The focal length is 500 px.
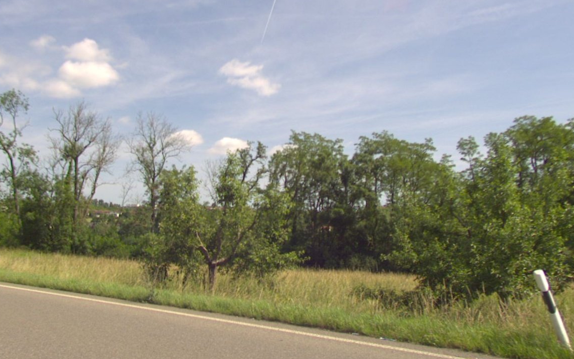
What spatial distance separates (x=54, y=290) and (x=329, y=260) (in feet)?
147

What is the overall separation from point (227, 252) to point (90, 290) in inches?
227

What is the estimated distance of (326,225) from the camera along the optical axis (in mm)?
52837

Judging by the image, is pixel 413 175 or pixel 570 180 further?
pixel 413 175

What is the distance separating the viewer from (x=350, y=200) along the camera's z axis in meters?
58.4

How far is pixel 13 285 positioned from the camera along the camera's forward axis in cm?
1165

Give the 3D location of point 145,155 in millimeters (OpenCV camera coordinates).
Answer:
(-17213, -2940, 59436)

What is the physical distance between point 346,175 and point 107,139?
31167 millimetres

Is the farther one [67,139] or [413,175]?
[67,139]

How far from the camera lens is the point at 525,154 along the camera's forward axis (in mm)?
49317

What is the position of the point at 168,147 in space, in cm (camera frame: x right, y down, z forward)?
(-1358, -358, 5639)

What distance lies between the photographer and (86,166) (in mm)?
55342

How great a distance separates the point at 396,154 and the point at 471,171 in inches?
302

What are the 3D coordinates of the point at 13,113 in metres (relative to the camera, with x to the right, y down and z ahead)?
(-32.65, -7.74, 56.71)

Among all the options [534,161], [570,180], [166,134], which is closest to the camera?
[570,180]

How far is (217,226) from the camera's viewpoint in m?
16.9

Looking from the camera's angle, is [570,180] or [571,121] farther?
[571,121]

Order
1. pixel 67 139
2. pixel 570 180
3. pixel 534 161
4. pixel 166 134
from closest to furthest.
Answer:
pixel 570 180 < pixel 534 161 < pixel 166 134 < pixel 67 139

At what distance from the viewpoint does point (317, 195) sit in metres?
58.0

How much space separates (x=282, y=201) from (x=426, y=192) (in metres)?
48.7

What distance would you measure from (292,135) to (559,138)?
25.4 m

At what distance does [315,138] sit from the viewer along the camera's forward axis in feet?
198

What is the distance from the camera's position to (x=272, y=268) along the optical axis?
1522 cm
